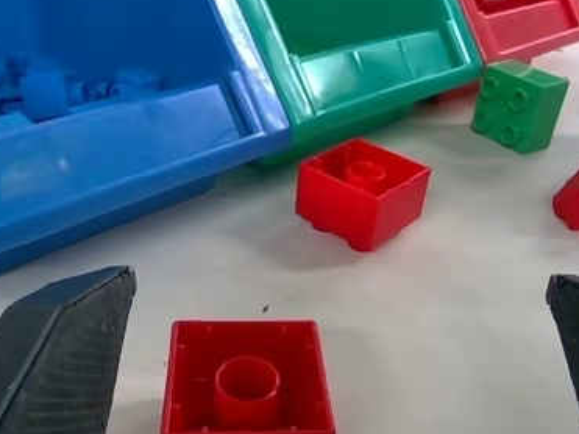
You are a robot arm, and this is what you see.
the green block at [522, 99] width across: 4cm
larger camera distance the blue bin at [85, 119] or the green block at [522, 99]: the green block
